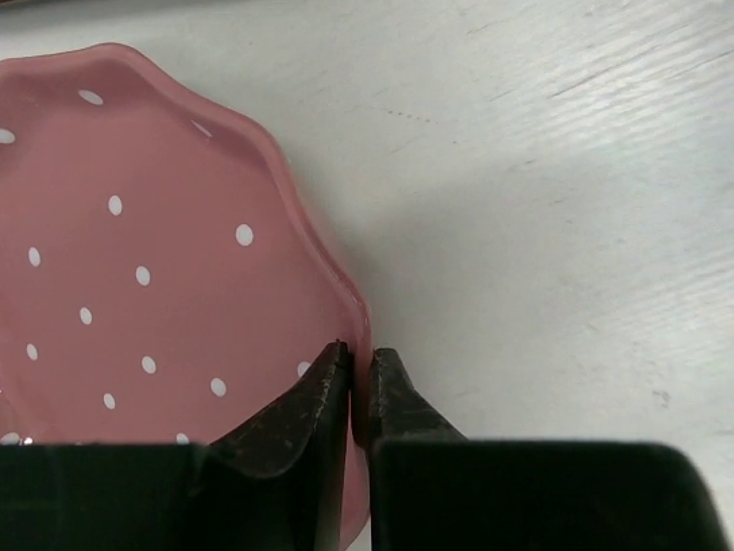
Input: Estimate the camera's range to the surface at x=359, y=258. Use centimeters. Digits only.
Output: 17.4
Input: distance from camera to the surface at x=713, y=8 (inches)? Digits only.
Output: 5.2
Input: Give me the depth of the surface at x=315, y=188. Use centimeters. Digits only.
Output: 17.5
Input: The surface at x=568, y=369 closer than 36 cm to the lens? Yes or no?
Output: yes
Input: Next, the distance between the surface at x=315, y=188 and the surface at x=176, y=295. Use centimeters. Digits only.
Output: 6.2
